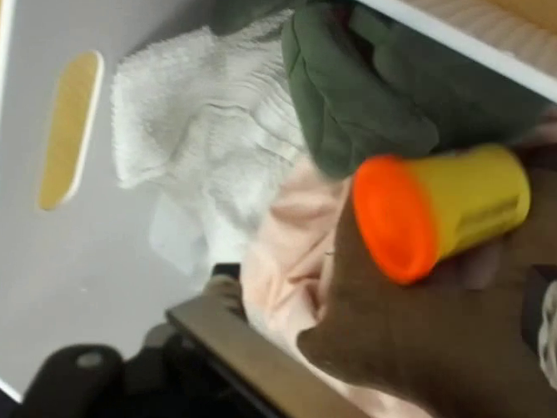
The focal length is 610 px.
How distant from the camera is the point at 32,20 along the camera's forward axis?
0.842 feet

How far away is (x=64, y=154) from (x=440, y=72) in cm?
34.8

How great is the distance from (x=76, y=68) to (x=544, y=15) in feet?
1.057

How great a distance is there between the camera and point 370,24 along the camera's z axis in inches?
9.67

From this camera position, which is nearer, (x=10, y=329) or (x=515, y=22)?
(x=515, y=22)

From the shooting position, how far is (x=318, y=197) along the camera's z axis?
0.311m

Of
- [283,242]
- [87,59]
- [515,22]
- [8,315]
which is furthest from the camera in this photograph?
[87,59]

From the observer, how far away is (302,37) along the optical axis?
25.0 cm

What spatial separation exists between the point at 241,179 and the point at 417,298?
16.0cm

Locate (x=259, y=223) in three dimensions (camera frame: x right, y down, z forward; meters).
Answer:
(-0.011, 0.009, 0.360)

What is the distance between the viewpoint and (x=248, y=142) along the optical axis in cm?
34.9

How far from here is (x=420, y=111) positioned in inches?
9.86

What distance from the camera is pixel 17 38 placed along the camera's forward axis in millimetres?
255

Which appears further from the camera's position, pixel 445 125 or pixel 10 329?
pixel 10 329

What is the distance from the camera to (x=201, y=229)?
442mm

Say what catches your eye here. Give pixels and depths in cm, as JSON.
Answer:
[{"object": "white cloth", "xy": [211, 102], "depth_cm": 35.1}, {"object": "orange-lidded yellow container", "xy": [443, 211], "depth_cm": 21.4}, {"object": "brown plush toy", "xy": [427, 332], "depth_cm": 21.9}]

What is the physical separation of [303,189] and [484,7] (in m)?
0.122

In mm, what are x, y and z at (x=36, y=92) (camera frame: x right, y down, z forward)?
(-113, -54, 285)
